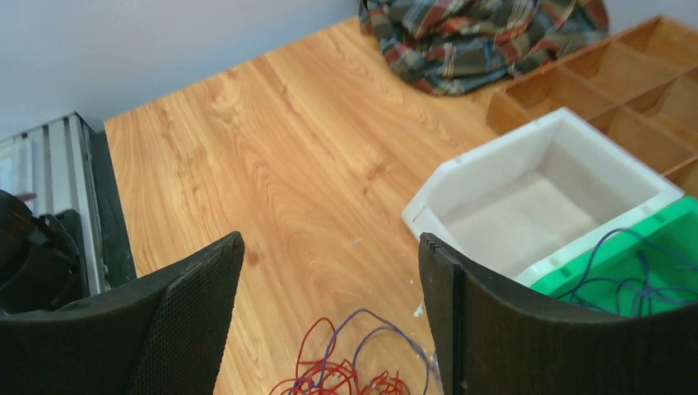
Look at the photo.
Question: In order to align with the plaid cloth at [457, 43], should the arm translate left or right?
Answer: right

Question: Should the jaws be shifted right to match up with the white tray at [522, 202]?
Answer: yes

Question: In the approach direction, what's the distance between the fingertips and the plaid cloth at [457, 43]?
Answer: 15.8 in

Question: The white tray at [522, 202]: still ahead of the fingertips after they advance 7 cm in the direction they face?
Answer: yes

